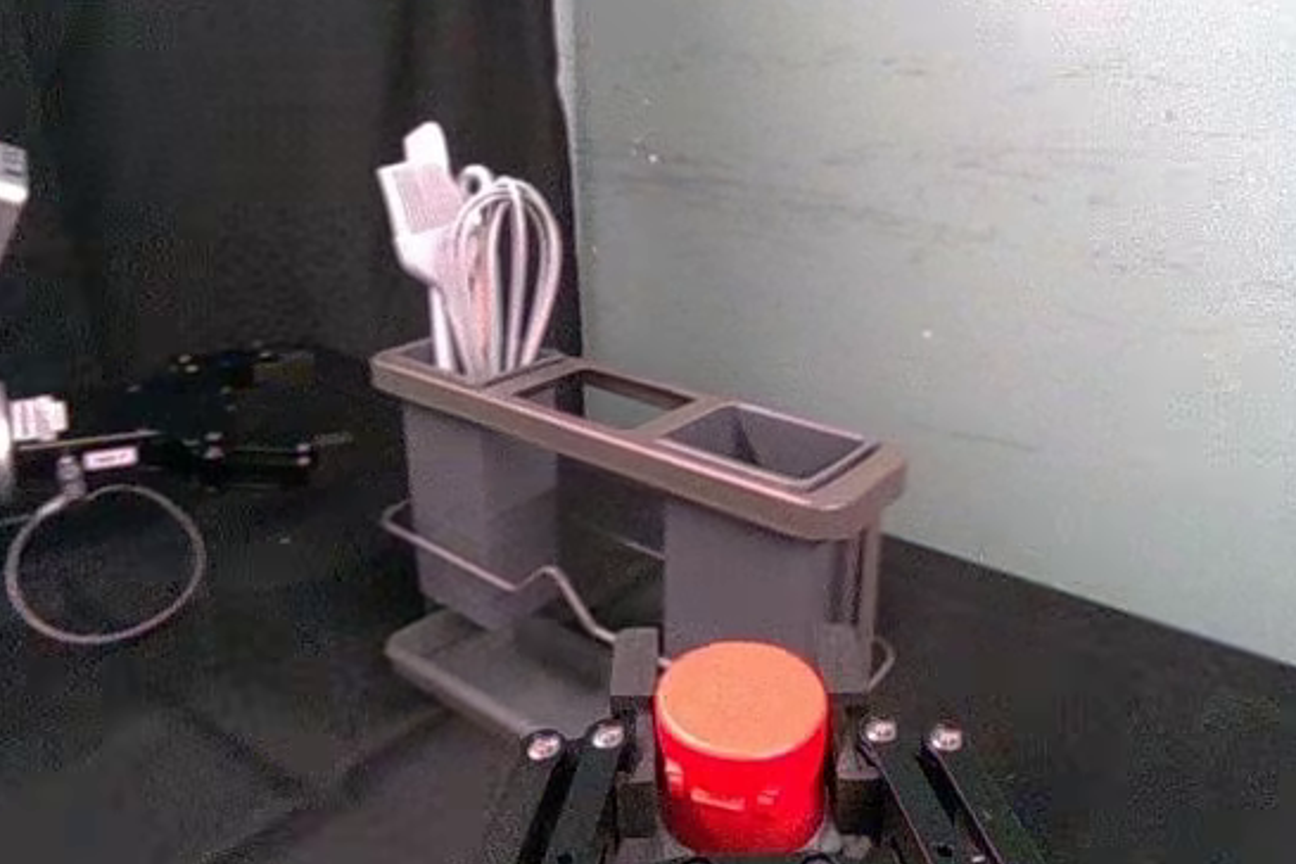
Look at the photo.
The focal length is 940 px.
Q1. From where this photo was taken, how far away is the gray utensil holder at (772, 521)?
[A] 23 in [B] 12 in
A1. B

